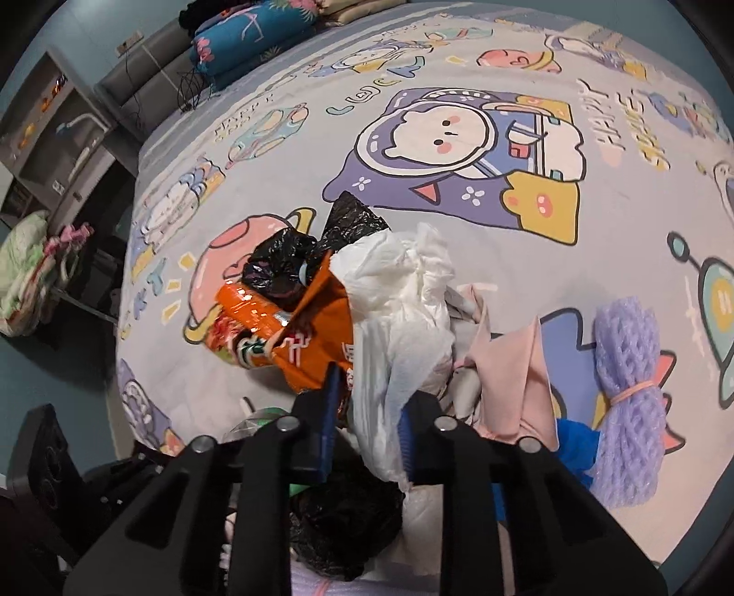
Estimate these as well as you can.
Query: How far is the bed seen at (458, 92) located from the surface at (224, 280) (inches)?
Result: 15.0 in.
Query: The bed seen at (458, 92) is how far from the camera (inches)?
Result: 11.6 in.
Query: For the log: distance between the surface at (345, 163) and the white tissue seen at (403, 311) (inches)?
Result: 9.4 in.
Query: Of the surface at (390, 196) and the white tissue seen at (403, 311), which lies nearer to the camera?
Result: The white tissue seen at (403, 311).
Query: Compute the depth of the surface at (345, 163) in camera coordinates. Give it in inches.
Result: 11.5 in.
